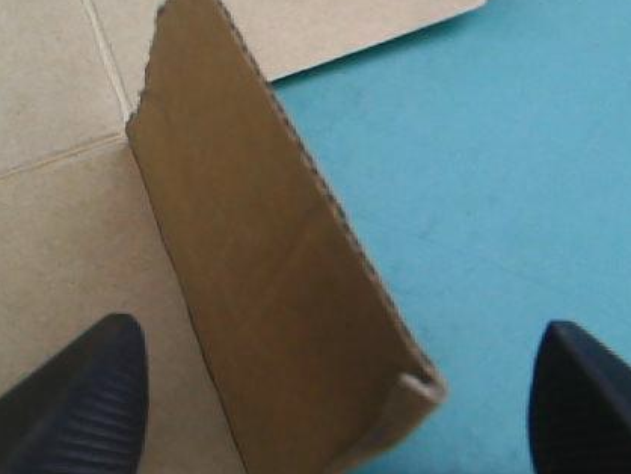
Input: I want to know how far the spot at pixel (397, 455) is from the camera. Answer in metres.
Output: about 0.19 m
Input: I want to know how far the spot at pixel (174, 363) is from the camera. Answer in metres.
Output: about 0.19 m
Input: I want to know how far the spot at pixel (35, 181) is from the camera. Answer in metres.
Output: about 0.19 m
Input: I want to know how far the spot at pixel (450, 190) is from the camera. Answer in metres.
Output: about 0.21 m
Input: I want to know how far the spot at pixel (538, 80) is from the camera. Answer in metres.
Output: about 0.22 m
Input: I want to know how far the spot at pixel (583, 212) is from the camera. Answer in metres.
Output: about 0.21 m
